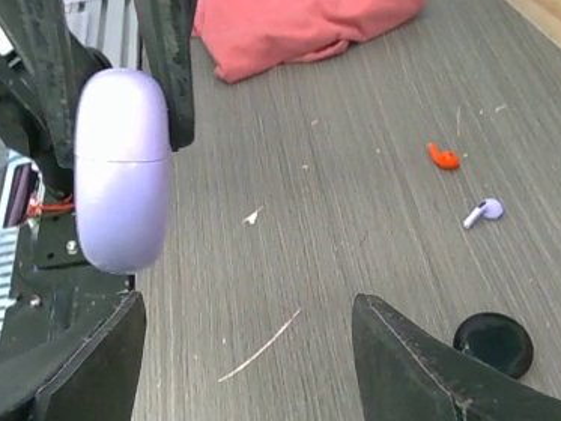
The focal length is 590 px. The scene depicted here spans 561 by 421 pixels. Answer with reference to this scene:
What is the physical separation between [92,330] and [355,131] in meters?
0.45

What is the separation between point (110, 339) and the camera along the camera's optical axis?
0.382 ft

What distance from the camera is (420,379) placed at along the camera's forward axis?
90 millimetres

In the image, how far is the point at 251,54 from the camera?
595mm

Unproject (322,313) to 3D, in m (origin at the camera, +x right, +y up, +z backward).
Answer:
(0.030, -0.075, -0.428)

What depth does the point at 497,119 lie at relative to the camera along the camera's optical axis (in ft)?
1.74

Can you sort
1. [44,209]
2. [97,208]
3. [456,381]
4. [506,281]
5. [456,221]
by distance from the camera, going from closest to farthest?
[456,381] → [97,208] → [506,281] → [456,221] → [44,209]

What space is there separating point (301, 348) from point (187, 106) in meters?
0.30

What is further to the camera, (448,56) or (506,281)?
(448,56)

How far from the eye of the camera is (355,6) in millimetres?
596

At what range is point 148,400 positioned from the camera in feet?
1.31

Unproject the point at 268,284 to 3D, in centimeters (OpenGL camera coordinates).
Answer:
(-0.9, -5.7, -44.8)

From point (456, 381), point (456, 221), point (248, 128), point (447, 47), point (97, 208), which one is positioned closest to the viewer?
point (456, 381)

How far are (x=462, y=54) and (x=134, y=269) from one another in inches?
20.76

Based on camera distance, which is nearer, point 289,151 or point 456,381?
point 456,381

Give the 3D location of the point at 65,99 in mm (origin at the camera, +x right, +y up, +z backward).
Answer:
(-51, 26, -138)

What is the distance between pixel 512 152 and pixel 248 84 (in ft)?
0.85

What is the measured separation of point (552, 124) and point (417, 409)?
19.27 inches

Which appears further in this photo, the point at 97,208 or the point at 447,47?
the point at 447,47

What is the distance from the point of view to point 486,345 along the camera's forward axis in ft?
1.25

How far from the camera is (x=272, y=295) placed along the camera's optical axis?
1.453 feet

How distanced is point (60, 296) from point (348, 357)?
230 millimetres

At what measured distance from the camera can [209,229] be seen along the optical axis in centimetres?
49.0
